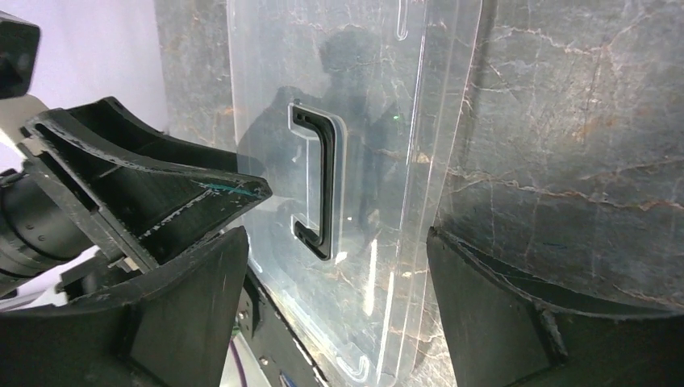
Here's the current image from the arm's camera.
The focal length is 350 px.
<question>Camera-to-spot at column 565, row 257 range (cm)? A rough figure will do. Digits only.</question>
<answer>11</answer>
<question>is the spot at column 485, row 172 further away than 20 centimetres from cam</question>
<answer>Nope.</answer>
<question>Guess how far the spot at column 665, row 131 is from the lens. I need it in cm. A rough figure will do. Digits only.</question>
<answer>9</answer>
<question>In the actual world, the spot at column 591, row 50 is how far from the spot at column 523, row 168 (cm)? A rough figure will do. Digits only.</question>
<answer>4</answer>
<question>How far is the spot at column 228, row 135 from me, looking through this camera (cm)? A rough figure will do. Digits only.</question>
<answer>33</answer>
